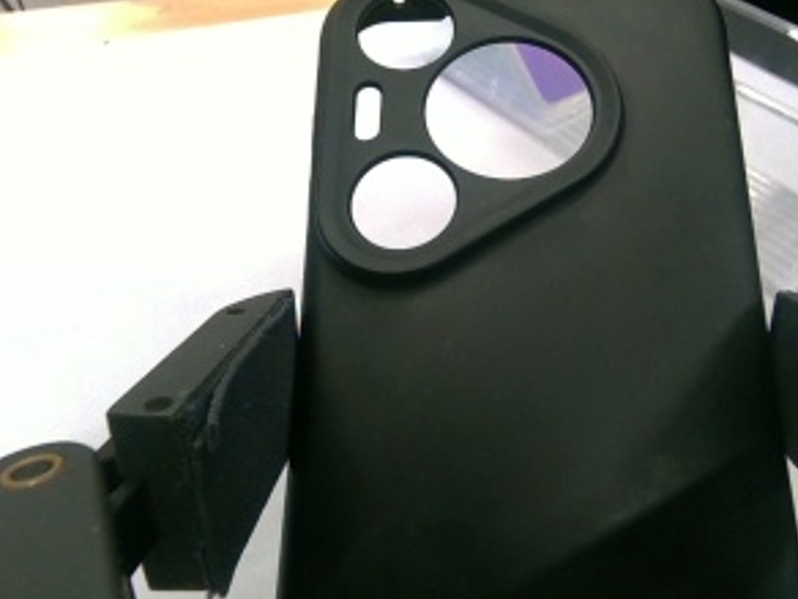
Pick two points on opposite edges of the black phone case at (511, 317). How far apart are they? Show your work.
Physical size ≈ 7.0 cm
Opposite edges: (304, 317), (763, 317)
Size in pixels = 763 - 304 = 459 px
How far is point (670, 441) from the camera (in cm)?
8.2
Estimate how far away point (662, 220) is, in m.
0.094
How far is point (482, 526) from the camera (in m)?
0.080
